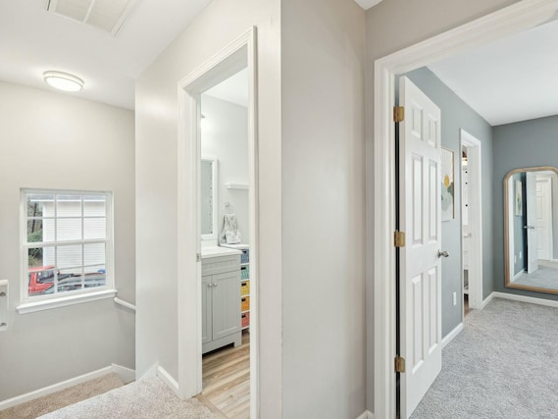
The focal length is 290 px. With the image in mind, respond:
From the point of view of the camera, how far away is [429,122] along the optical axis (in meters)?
2.07

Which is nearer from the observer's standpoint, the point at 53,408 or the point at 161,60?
the point at 161,60

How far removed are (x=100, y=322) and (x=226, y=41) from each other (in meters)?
3.28

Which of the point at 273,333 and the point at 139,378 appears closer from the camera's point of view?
the point at 273,333

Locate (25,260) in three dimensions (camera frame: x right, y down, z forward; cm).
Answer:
(-253, 51, 304)

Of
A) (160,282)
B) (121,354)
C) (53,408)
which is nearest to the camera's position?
(160,282)

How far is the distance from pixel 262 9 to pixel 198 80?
67 centimetres

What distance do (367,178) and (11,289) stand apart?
3.41 metres

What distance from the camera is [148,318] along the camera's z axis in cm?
248

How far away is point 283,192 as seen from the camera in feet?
4.35

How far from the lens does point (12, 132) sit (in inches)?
115

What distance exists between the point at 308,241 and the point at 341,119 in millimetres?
718

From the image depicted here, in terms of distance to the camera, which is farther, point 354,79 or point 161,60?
point 161,60

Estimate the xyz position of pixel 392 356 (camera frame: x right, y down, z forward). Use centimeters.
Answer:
(68, 87, 169)

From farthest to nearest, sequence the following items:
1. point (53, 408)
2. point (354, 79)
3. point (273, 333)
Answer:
1. point (53, 408)
2. point (354, 79)
3. point (273, 333)

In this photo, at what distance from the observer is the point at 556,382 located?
2126 mm

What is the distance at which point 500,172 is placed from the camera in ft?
13.7

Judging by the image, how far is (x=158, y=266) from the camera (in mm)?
2341

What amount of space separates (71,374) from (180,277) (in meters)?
2.25

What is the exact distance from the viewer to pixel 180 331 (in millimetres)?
2037

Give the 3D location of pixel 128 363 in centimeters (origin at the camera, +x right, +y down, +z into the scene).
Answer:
(-177, 182, 353)

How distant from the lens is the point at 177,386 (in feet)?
6.83

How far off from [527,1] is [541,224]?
3.92m
